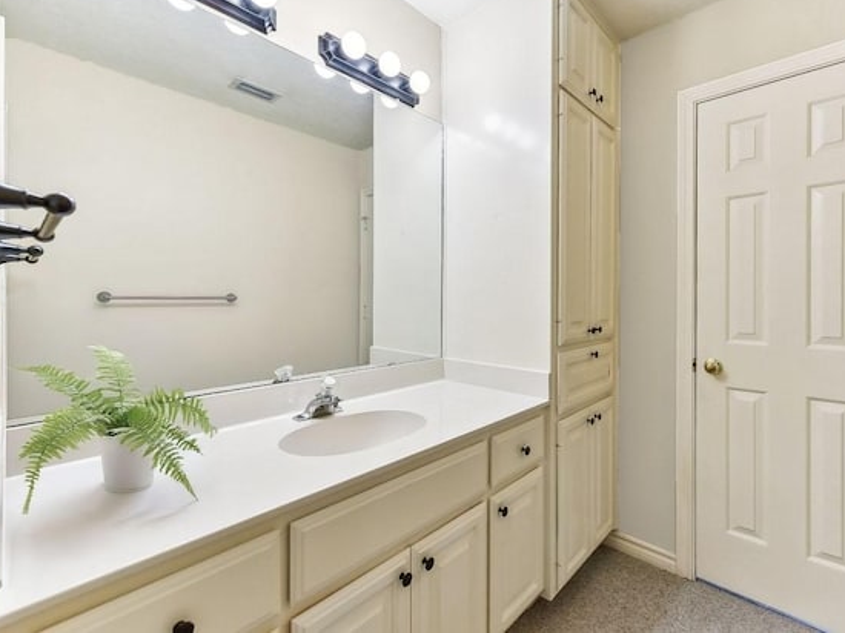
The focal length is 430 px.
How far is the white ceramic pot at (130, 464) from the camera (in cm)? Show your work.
Endpoints: (118, 436), (118, 493)
True span ≈ 10.7 cm
Span in pixels = 493 - 436 = 57 px
Distance from the camera = focal length · true span / span in pixels = 430 · 10.7 / 57 = 80.7 cm
